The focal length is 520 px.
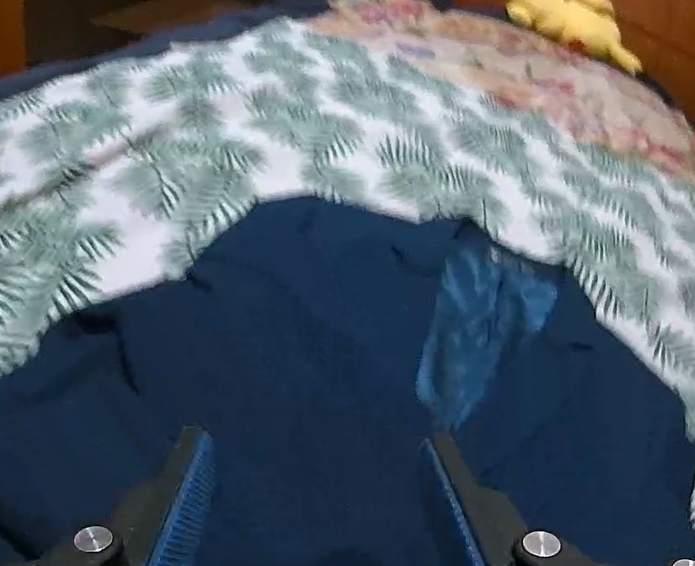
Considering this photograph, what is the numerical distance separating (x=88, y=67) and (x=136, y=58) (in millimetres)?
90

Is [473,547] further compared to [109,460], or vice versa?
[109,460]

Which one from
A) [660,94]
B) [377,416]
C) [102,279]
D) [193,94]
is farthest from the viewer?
[660,94]

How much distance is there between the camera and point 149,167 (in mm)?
496

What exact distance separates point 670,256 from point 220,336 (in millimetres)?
586

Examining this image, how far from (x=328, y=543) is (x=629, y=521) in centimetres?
19.6

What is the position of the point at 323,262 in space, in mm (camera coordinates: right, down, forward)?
(-20, -16, 418)

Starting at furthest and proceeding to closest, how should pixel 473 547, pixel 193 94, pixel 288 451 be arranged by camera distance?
pixel 193 94 > pixel 288 451 > pixel 473 547

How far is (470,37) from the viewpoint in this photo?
4.277 ft

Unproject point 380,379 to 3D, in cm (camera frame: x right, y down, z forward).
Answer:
(2.3, 6.5, 34.9)

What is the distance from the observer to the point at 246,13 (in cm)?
106.2

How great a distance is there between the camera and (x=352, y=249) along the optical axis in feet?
1.455

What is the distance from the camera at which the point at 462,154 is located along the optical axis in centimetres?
67.9

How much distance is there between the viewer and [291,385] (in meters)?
0.322

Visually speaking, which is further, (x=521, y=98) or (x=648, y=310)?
(x=521, y=98)

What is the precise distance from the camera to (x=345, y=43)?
1.011 m

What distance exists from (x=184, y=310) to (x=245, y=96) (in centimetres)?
43.7

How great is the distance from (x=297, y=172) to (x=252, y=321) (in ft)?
0.852

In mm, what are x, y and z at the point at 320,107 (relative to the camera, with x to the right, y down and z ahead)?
(-36, -247, 702)

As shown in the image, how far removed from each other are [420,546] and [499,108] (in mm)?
846

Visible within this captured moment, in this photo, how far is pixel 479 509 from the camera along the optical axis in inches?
3.43

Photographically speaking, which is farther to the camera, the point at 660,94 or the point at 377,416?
the point at 660,94

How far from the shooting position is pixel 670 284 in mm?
536
